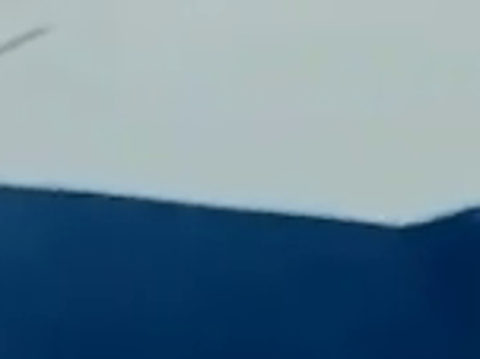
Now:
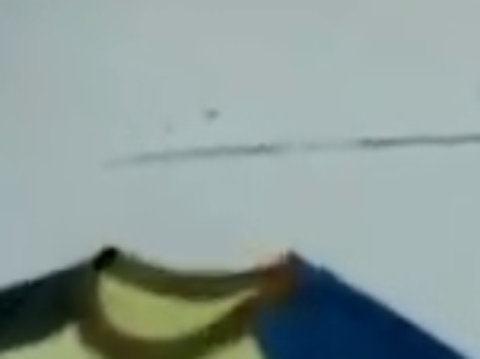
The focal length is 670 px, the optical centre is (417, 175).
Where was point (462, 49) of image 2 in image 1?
[3, 7]
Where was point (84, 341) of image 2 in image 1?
out of view
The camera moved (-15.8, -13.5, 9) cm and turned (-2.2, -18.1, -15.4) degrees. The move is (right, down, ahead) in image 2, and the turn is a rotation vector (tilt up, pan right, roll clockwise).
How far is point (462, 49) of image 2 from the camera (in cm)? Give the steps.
Same point in image 1: (3, 7)
Lens distortion: too large to triangulate
Depth by eye ≈ 42.7 cm
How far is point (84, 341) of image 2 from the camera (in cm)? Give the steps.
Same point in image 1: out of view, so can't triangulate
Depth by eye ≈ 30.2 cm
